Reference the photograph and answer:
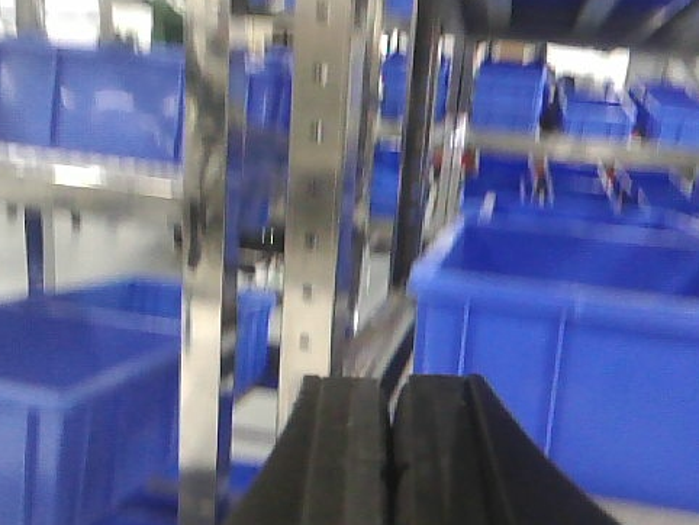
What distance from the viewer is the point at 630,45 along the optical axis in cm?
118.8

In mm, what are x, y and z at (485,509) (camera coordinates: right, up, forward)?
(15, -28, 81)

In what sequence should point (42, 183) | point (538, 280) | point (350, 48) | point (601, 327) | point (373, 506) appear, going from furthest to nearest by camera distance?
point (538, 280), point (42, 183), point (350, 48), point (601, 327), point (373, 506)

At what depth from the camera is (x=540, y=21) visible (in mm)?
1185

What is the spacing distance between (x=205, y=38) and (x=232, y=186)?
0.392 feet

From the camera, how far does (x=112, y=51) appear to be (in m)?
1.013

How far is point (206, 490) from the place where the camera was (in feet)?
2.262

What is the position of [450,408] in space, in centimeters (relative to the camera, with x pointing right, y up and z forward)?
(1.4, -2.1, 10.3)

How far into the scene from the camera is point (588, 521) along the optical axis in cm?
7.6

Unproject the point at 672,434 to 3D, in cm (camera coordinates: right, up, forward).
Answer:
(22.3, -11.9, 49.2)

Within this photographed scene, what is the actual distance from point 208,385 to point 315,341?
104 mm

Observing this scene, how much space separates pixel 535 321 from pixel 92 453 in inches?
19.30

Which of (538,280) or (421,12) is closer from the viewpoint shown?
(538,280)

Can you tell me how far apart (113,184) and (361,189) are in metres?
0.216

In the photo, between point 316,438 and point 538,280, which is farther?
point 538,280

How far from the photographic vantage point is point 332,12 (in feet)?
1.846

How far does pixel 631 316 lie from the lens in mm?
468

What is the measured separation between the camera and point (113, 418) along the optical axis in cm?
77.9

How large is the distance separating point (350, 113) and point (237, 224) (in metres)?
0.134

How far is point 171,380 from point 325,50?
1.595 ft

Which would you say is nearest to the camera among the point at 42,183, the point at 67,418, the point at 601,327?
the point at 601,327

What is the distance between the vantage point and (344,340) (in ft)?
2.197

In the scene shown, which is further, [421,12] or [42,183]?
[421,12]
